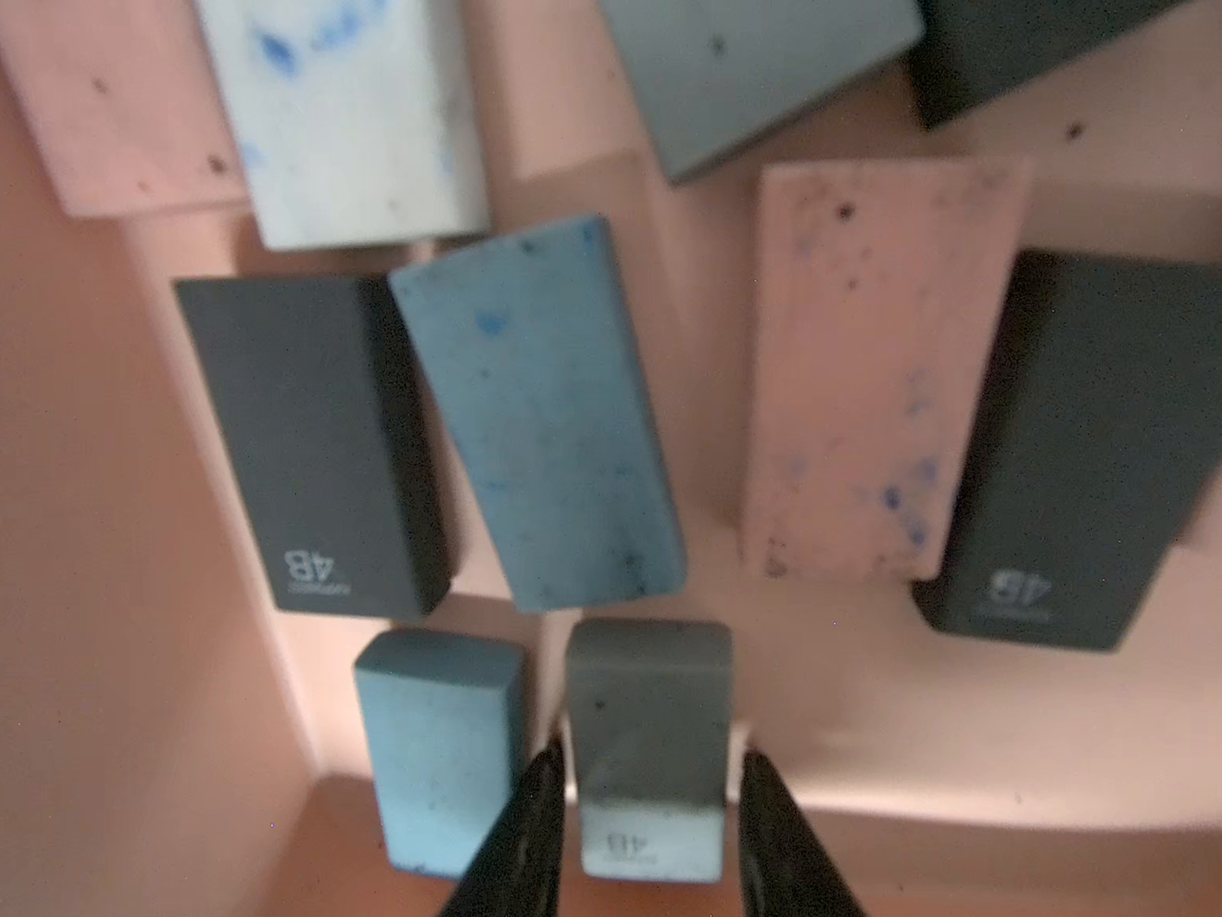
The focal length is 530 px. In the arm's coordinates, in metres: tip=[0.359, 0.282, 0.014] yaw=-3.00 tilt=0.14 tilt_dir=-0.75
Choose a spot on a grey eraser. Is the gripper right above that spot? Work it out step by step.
Grey eraser: at (649, 739)
Where the gripper would land: (662, 778)
Gap right in the picture ≈ -0.002 m
Gap up in the picture ≈ 0.016 m
Picture right, in the arm's axes = (cos(yaw), sin(yaw)) = (cos(-3.00), sin(-3.00)) = (-0.990, -0.141)
Picture up, in the arm's axes = (-sin(yaw), cos(yaw)) = (0.141, -0.990)
Move = gap right * picture right + gap up * picture up = -0.002 * (-0.990, -0.141) + 0.016 * (0.141, -0.990) = (0.004, -0.016) m
Goal = tip + move = (0.359, 0.282) + (0.004, -0.016) = (0.363, 0.266) m
Distance to move = sqrt(0.004^2 + (-0.016)^2) = 0.016 m
Lined up (within 0.02 m)? 0.016 < 0.02, so yes
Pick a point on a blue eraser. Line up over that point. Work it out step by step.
Blue eraser: at (440, 755)
Where the gripper would land: (662, 778)
Gap right in the picture ≈ -0.036 m
Gap up in the picture ≈ 0.011 m
Picture right, in the arm's axes = (cos(yaw), sin(yaw)) = (cos(-3.00), sin(-3.00)) = (-0.990, -0.141)
Picture up, in the arm's axes = (-sin(yaw), cos(yaw)) = (0.141, -0.990)
Move = gap right * picture right + gap up * picture up = -0.036 * (-0.990, -0.141) + 0.011 * (0.141, -0.990) = (0.037, -0.006) m
Goal = tip + move = (0.359, 0.282) + (0.037, -0.006) = (0.396, 0.276) m
Distance to move = sqrt(0.037^2 + (-0.006)^2) = 0.037 m
Already lined up (within 0.02 m)? 0.037 >= 0.02, so no
